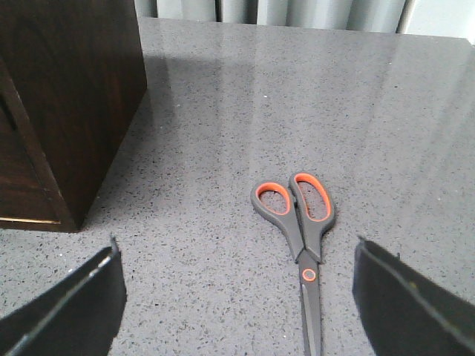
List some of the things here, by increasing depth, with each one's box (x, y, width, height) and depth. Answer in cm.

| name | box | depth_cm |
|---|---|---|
| dark brown wooden cabinet | [0, 0, 146, 231] | 29.3 |
| gray orange scissors | [251, 172, 84, 184] | 32.2 |

